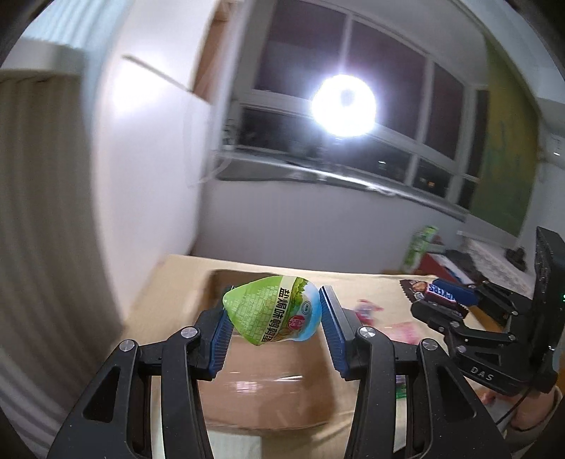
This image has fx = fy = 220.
Query: Of the two, the surface at (263, 333) and the surface at (445, 152), which is closest to the camera?
1) the surface at (445, 152)
2) the surface at (263, 333)
Result: 2)
Query: Of the two, the surface at (270, 167) and the surface at (304, 66), which is closest to the camera?
1) the surface at (270, 167)
2) the surface at (304, 66)
Result: 1)
Query: Of the two, the surface at (354, 99) and the surface at (413, 251), which is closest to the camera?
1) the surface at (413, 251)
2) the surface at (354, 99)
Result: 2)
